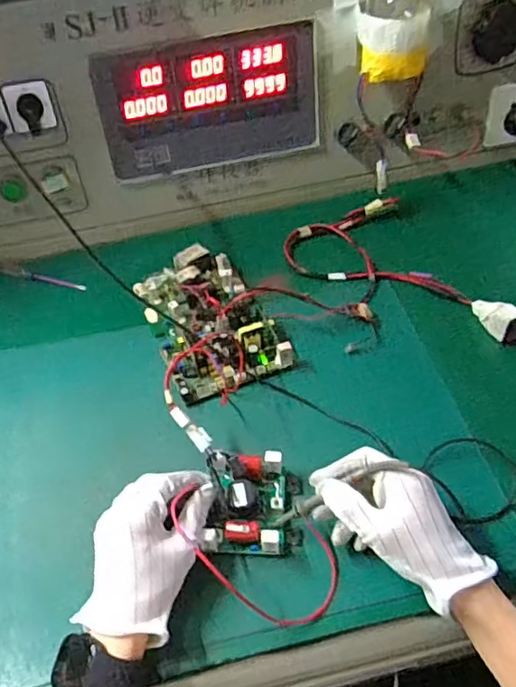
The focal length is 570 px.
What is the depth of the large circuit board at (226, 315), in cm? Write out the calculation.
Opposite edges: (186, 247), (244, 386)
True span ≈ 16.5 cm
Apparent span = √((244 - 186)² + (386 - 247)²) = 151 px
Distance = focal length · true span / apparent span = 570 · 16.5 / 151 = 62.3 cm
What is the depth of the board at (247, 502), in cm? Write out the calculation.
Opposite edges: (268, 450), (268, 557)
True span ≈ 9.1 cm
Apparent span = 557 - 450 = 107 px
Distance = focal length · true span / apparent span = 570 · 9.1 / 107 = 48.5 cm
